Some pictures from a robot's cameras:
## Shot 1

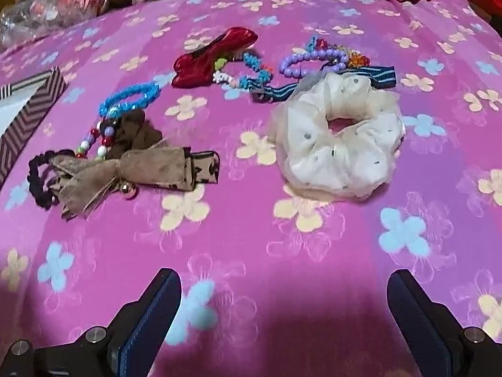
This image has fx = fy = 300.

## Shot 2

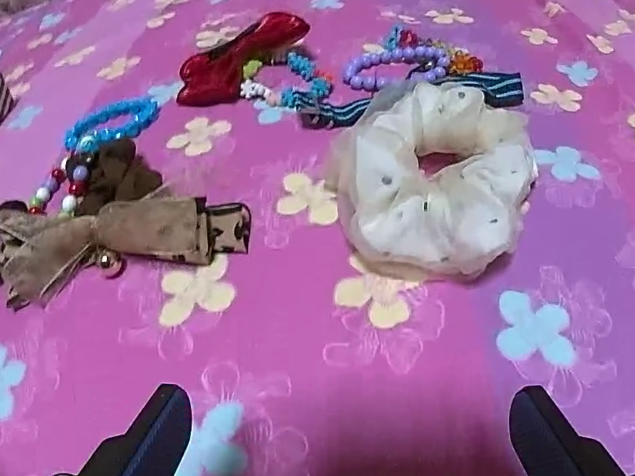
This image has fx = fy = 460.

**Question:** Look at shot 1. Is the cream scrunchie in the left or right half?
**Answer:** Right.

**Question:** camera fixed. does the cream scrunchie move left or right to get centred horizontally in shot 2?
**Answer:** Left.

